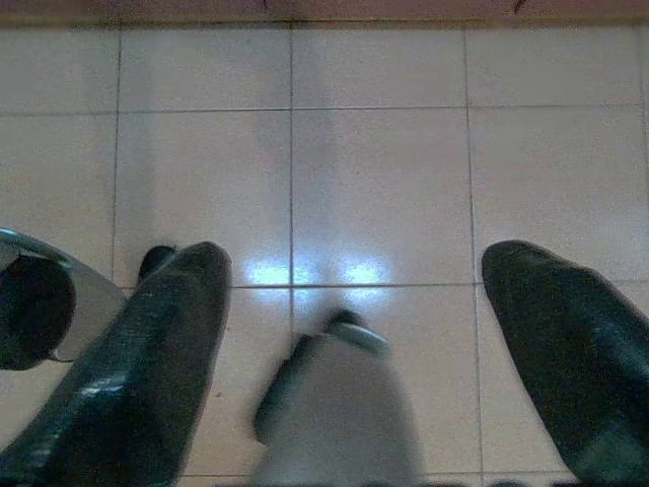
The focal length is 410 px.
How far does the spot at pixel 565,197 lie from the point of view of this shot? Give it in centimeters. 68.0 centimeters, roughly.
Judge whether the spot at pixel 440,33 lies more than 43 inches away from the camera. No.
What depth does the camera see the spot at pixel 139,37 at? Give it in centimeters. Looks like 67.5 centimeters.
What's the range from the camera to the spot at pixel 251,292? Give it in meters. The depth is 0.654 meters.
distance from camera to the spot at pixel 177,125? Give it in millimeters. Depth: 666 millimeters.
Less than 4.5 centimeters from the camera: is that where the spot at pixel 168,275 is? No.
